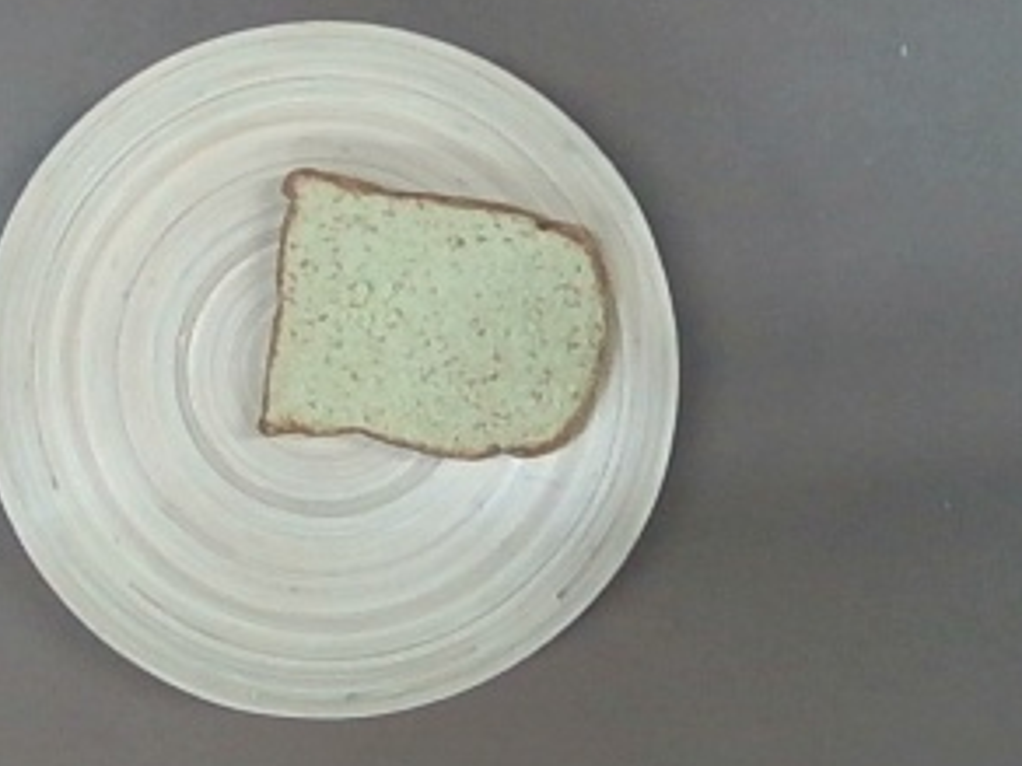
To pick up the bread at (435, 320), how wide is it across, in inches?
~6 in
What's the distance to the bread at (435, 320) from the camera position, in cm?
~58 cm
